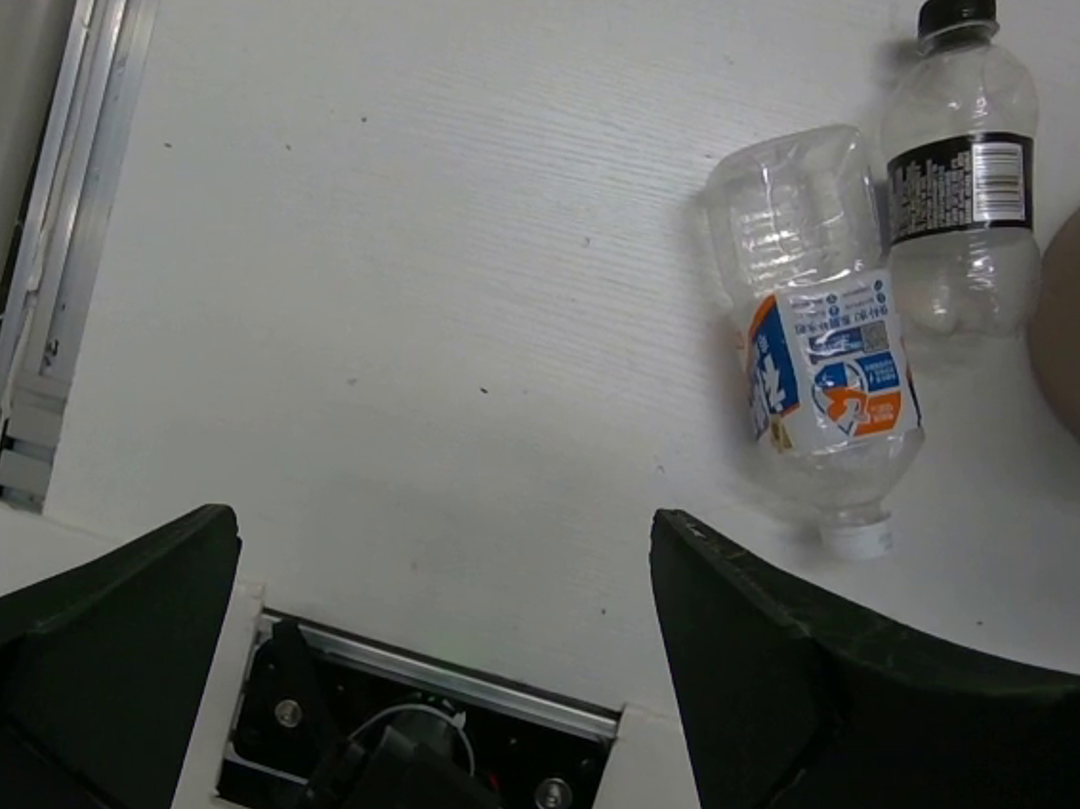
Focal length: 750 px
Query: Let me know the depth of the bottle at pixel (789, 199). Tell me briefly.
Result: Roughly 12.9in.
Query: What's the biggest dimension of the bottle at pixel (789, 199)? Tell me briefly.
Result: About 7.5in, I think.
